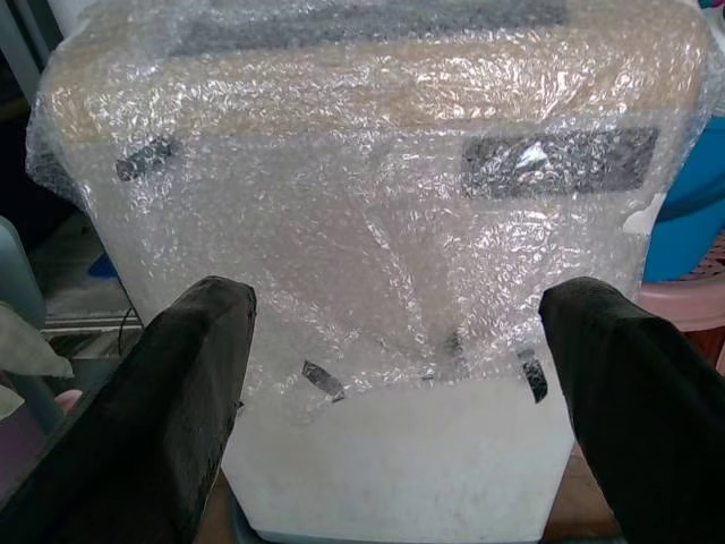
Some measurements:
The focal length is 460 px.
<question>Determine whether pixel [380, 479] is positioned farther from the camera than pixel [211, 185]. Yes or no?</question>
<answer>yes</answer>
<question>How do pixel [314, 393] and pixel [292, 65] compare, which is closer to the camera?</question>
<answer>pixel [292, 65]</answer>
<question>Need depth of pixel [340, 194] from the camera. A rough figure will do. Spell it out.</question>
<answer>three hundred forty-two millimetres</answer>
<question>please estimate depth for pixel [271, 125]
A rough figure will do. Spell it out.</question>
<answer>three hundred twenty-six millimetres</answer>
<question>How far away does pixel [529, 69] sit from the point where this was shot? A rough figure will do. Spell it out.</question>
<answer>three hundred five millimetres</answer>
